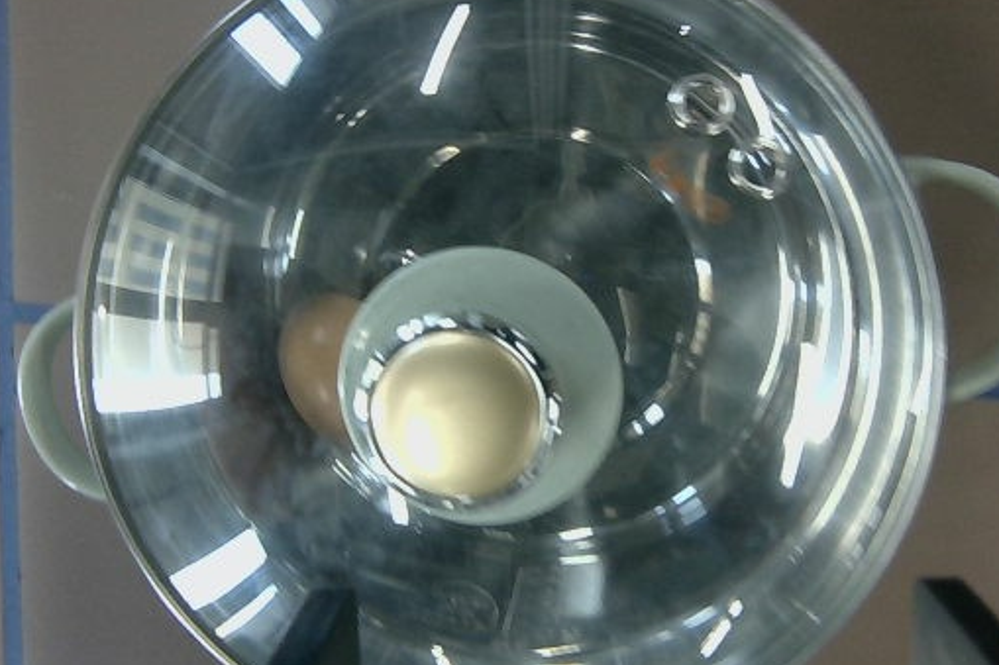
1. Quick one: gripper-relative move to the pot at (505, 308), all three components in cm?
2 centimeters left; 4 centimeters up; 5 centimeters forward.
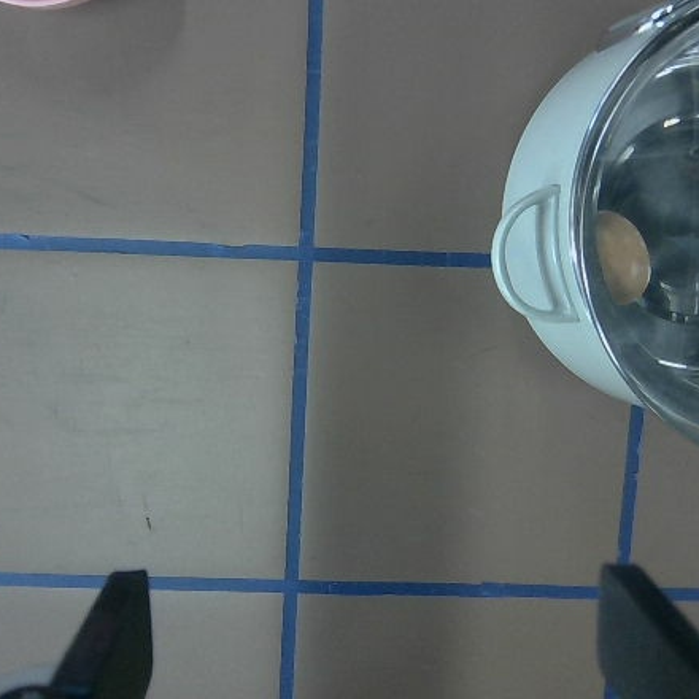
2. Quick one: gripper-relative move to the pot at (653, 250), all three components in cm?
21 centimeters right; 7 centimeters up; 32 centimeters forward.
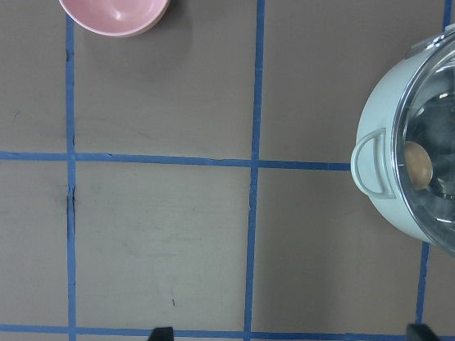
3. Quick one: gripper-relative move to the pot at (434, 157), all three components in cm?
21 centimeters right; 7 centimeters up; 32 centimeters forward.
